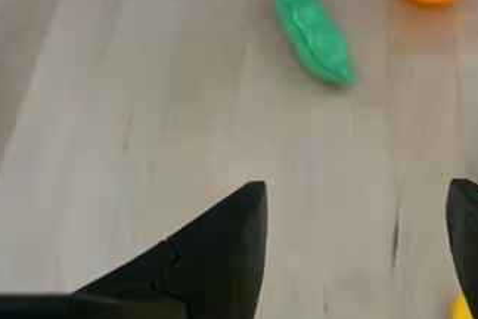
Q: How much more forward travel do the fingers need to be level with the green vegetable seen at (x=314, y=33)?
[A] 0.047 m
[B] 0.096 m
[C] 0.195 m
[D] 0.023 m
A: C
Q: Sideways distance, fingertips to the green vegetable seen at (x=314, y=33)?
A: Left: 0.004 m.
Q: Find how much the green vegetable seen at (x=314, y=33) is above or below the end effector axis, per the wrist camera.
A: Up: 0.008 m.
